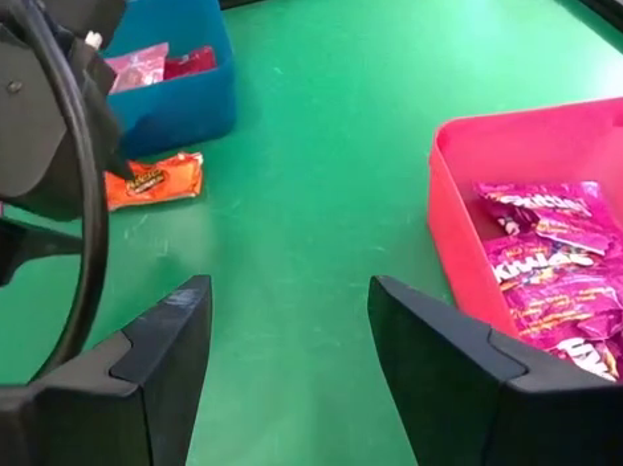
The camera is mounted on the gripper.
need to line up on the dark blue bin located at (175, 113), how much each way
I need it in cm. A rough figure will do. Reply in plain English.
Roughly 7cm left and 2cm up.
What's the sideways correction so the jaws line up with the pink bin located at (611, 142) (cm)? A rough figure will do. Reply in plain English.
19cm right, more or less.
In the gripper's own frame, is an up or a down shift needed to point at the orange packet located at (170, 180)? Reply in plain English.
It's down.
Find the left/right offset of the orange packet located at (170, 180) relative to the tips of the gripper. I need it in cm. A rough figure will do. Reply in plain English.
Around 7cm left.
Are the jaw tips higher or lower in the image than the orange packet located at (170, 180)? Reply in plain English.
The jaw tips are lower in the image.
